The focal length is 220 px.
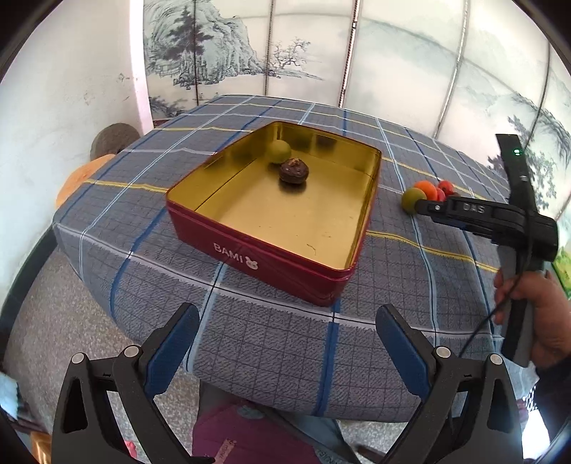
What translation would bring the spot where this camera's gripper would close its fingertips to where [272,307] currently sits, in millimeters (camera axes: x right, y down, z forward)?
(-11, 18, 41)

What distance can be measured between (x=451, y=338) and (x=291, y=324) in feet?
0.527

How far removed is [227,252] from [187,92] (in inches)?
61.04

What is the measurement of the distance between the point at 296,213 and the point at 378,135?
0.392 meters

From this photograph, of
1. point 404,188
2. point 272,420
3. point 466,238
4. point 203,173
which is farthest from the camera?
point 404,188

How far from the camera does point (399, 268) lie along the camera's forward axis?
0.675 ft

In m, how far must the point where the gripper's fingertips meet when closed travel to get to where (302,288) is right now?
0.038

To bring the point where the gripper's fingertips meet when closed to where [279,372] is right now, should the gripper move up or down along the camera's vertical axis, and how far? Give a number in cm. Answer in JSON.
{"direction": "down", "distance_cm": 6.0}

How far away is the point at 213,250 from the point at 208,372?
10.4cm

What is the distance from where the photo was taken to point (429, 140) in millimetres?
540

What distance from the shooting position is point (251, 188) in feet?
0.885

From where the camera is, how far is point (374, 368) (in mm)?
143

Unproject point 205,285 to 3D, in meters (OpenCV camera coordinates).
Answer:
(-0.070, 0.037, 0.180)

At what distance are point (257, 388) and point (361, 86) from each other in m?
1.093

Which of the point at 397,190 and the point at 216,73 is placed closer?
the point at 397,190

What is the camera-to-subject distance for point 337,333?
16.1 cm

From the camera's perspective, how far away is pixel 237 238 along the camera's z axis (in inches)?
6.25

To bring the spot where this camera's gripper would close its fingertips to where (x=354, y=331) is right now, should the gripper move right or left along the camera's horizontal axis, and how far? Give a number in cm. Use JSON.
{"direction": "right", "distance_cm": 5.5}

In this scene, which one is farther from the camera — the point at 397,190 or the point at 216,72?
the point at 216,72

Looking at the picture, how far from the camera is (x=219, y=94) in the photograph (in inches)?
44.64

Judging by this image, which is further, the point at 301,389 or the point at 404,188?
the point at 404,188

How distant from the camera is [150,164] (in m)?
0.306

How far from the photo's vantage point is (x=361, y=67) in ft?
2.300

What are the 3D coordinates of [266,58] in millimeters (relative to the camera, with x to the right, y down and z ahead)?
(-115, -1035, 909)

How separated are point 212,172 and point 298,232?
0.122m

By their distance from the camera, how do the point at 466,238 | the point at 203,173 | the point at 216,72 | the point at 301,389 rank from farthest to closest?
the point at 216,72
the point at 466,238
the point at 203,173
the point at 301,389

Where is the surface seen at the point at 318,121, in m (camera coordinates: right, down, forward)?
(0.079, -0.294, 0.475)
